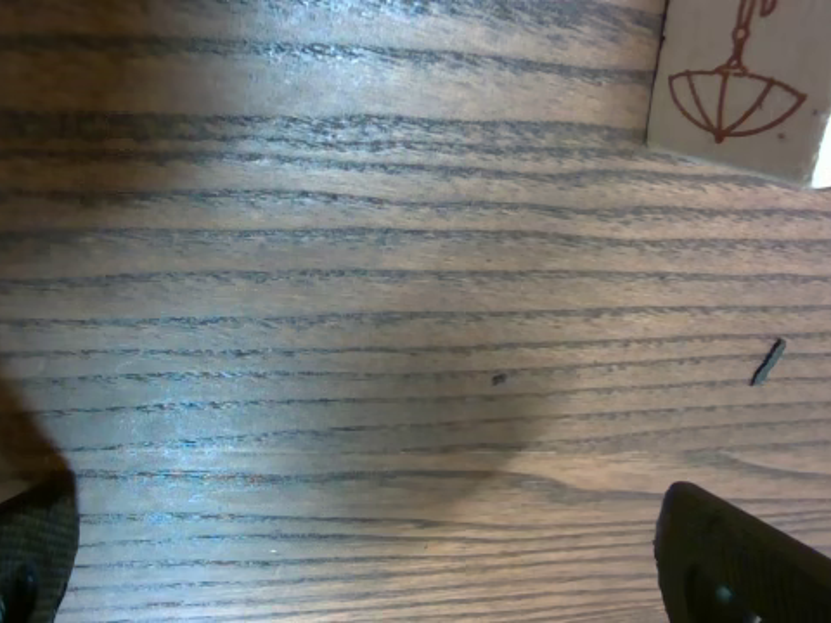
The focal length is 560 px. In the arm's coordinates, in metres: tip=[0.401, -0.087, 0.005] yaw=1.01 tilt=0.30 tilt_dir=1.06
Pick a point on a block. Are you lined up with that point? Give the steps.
Block: pixel (779, 97)
Going straight down, the gripper lands at: (327, 449)
Gap right in the image: about 0.056 m
Gap up in the image: about 0.066 m
Image right, in the arm's axes = (cos(yaw), sin(yaw)) = (cos(1.01), sin(1.01)) = (0.532, 0.847)
Image up, in the arm's axes = (-sin(yaw), cos(yaw)) = (-0.847, 0.532)
Move = gap right * image right + gap up * image up = 0.056 * (0.532, 0.847) + 0.066 * (-0.847, 0.532) = (-0.026, 0.083) m
Target = tip + move = (0.401, -0.087) + (-0.026, 0.083) = (0.375, -0.004) m
Distance to move = sqrt((-0.026)^2 + 0.083^2) = 0.087 m
Lined up (within 0.02 m)? 0.087 >= 0.02, so no
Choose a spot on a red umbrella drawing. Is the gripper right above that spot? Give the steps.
Red umbrella drawing: pixel (733, 102)
Going straight down, the gripper lands at: (327, 449)
Gap right in the image: about 0.056 m
Gap up in the image: about 0.065 m
Image right, in the arm's axes = (cos(yaw), sin(yaw)) = (cos(1.01), sin(1.01)) = (0.532, 0.847)
Image up, in the arm's axes = (-sin(yaw), cos(yaw)) = (-0.847, 0.532)
Move = gap right * image right + gap up * image up = 0.056 * (0.532, 0.847) + 0.065 * (-0.847, 0.532) = (-0.025, 0.082) m
Target = tip + move = (0.401, -0.087) + (-0.025, 0.082) = (0.376, -0.005) m
Distance to move = sqrt((-0.025)^2 + 0.082^2) = 0.086 m
Lined up (within 0.02 m)? 0.086 >= 0.02, so no
